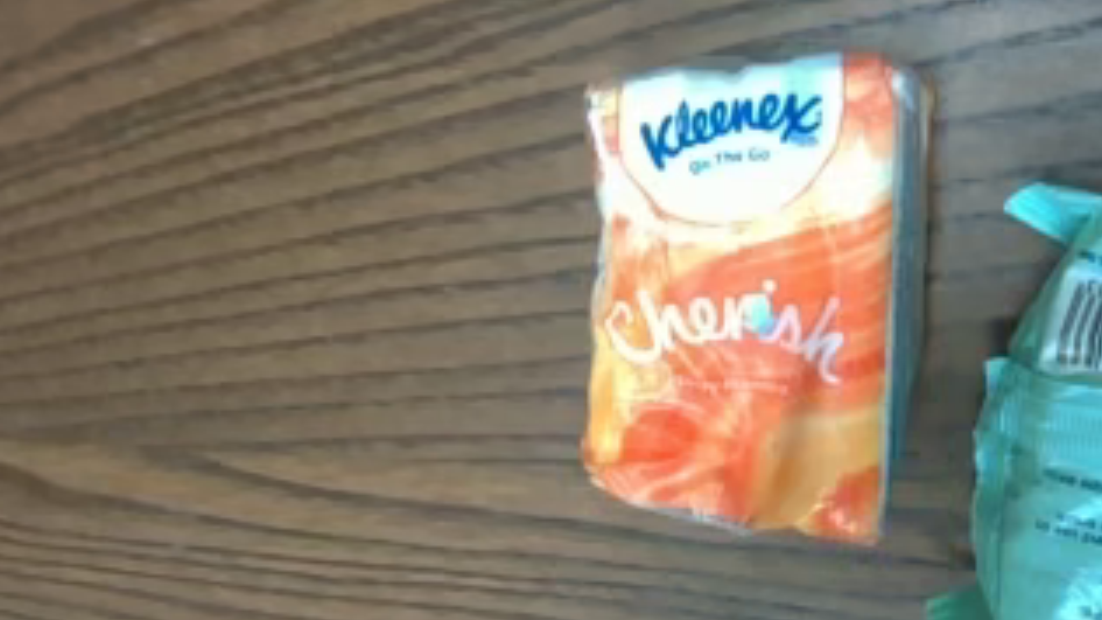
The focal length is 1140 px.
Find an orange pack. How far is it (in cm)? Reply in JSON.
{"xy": [760, 162], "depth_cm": 17.4}
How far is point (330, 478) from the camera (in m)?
0.252
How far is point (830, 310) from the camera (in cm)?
17.2
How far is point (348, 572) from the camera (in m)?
0.254
